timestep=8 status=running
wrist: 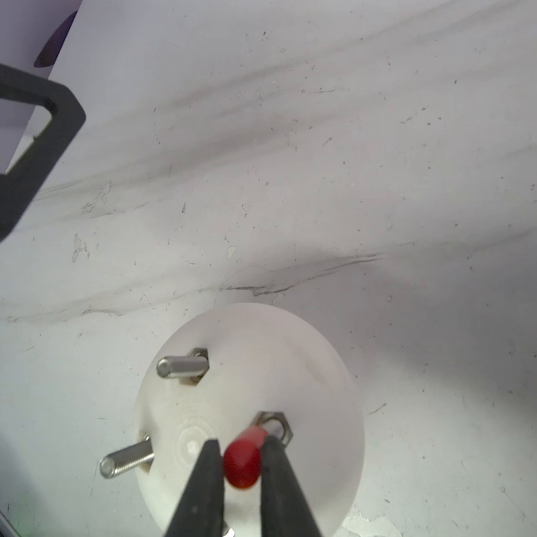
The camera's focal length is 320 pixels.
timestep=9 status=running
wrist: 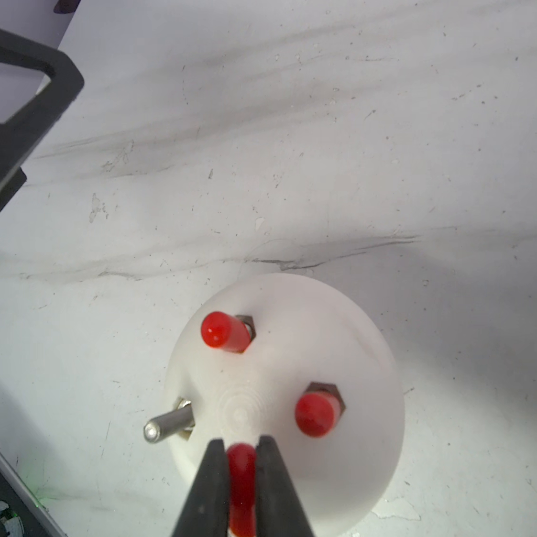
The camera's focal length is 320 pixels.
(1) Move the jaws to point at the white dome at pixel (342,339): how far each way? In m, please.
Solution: Relative to where the gripper currently aims, the white dome at pixel (342,339) lies 0.041 m right and 0.008 m up.
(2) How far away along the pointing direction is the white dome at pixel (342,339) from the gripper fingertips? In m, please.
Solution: In the gripper's forward direction, the gap from the tips to the white dome at pixel (342,339) measures 0.042 m.
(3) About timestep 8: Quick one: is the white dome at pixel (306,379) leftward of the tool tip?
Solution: No
